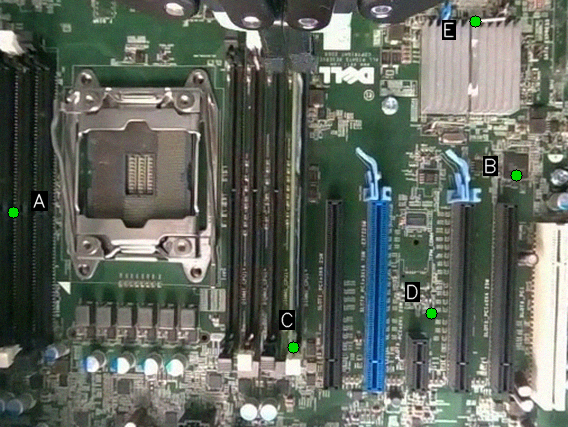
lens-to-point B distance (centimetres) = 20.7
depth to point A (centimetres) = 22.7
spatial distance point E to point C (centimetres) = 17.4
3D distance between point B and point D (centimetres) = 7.9
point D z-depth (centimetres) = 21.1
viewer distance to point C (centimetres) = 19.7
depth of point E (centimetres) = 20.3
